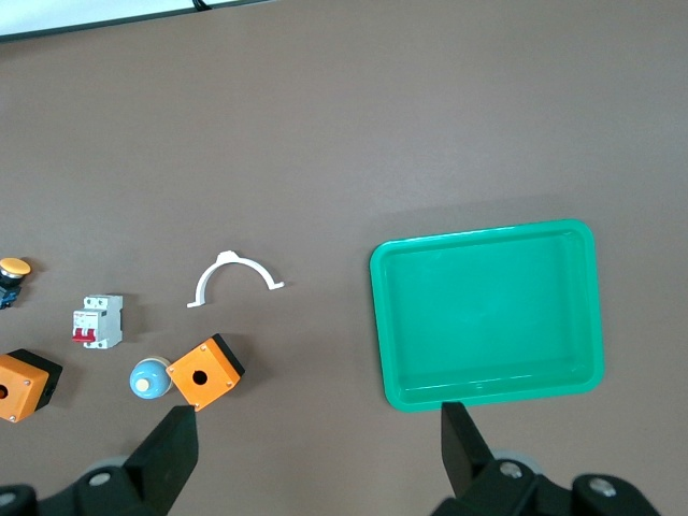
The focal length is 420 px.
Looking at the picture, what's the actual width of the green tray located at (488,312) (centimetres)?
33.1 centimetres.

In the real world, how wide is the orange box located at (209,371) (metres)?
0.087 metres.

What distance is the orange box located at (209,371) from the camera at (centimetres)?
59.5 centimetres.

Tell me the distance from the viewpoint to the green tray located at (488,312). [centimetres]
64.3 centimetres.

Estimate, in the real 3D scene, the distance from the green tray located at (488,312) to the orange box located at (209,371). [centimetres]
42.7 centimetres.

